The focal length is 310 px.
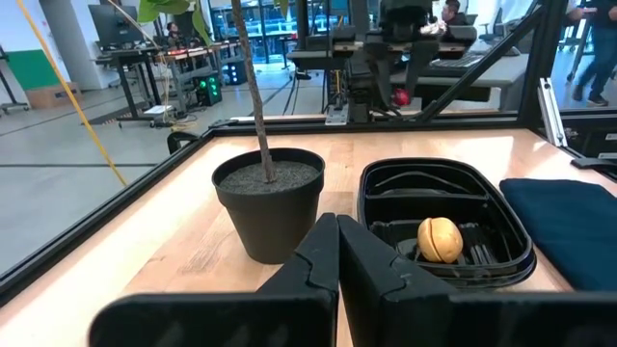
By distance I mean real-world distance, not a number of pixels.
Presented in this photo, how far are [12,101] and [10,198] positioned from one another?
12.692 feet

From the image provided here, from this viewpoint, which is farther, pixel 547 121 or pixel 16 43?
pixel 16 43

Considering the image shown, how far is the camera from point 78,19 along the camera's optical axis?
512.5cm

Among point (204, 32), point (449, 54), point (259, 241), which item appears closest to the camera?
point (204, 32)

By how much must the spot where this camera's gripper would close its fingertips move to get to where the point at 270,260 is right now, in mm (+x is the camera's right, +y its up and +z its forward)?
(-55, -74, 234)

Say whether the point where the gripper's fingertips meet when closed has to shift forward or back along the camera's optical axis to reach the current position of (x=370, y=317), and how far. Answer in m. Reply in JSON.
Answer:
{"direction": "back", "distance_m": 0.041}

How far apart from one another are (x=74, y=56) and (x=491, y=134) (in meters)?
6.879

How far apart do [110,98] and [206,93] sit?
2145 millimetres

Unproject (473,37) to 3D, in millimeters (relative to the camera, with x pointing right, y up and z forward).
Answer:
(207, 177, 393)

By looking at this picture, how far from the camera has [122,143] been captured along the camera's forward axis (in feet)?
12.567

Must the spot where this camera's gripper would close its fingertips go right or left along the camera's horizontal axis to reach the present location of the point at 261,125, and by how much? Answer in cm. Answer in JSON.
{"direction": "left", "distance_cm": 6.0}

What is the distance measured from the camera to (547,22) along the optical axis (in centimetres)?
58.6

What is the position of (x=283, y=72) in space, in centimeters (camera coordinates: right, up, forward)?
(-44.5, 169.9, 510.3)

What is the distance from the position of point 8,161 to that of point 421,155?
4.708 metres

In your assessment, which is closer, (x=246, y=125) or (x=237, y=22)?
(x=237, y=22)

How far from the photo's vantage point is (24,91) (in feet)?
17.298

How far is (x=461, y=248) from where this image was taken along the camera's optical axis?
0.309 m

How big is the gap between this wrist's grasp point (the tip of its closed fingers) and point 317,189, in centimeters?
21.2

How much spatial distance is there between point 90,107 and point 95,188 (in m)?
3.272

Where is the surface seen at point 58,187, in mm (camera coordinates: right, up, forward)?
(-2289, -99, 2794)

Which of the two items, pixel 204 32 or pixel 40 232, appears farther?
pixel 40 232

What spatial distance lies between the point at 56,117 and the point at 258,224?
6549 mm

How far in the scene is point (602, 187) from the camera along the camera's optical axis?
41.0 centimetres

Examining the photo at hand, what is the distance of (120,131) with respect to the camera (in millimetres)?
4303

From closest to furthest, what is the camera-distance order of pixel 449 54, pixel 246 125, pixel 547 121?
pixel 449 54
pixel 547 121
pixel 246 125

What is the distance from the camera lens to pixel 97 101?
5.371 meters

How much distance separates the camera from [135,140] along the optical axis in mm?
3872
